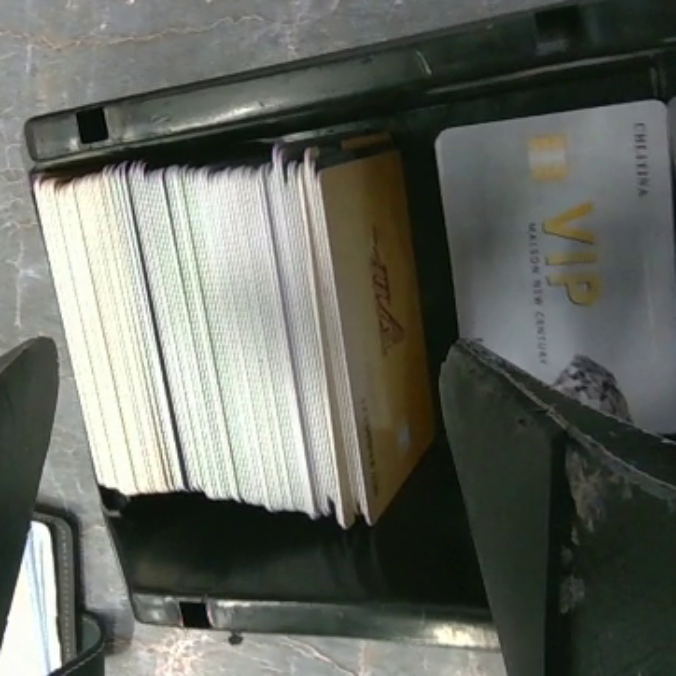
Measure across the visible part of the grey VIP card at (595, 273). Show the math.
True size ≈ 5.6 cm
Edge pixels: (454, 287), (675, 266)
Apparent size = √((675 - 454)² + (287 - 266)²) = 222 px
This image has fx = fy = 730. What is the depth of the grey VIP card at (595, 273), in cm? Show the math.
Distance = focal length · true size / apparent size = 730 · 5.6 / 222 = 18.4 cm
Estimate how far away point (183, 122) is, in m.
0.144
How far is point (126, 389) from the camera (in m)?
0.188
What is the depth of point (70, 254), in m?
0.185
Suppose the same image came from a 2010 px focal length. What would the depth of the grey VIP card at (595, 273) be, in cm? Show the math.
Distance = focal length · true size / apparent size = 2010 · 5.6 / 222 = 50.7 cm
